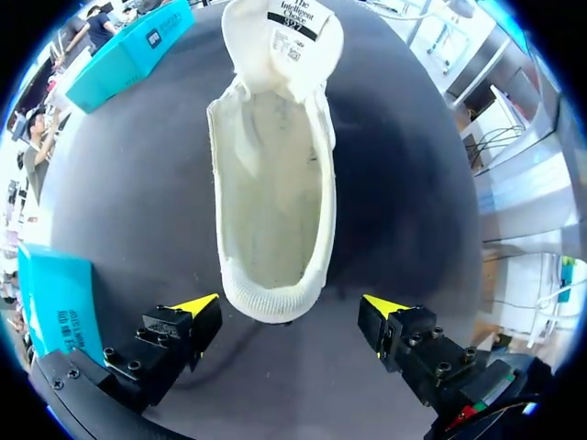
camera-to-surface at 434,242 distance:
196 mm
the surface at 244,341 camera depth:
180 mm
distance camera to the surface at 211,278:
191 mm
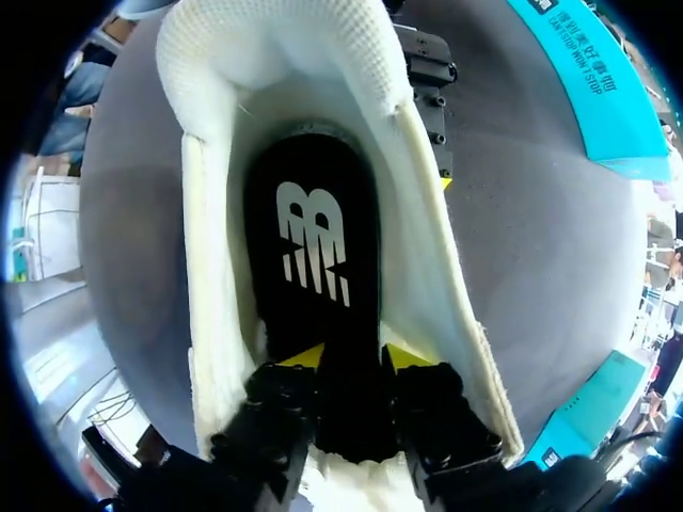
camera-to-surface at 183,366 distance:
142 mm
the surface at 470,298 camera depth:
152 mm
distance camera to the surface at 538,320:
164 mm
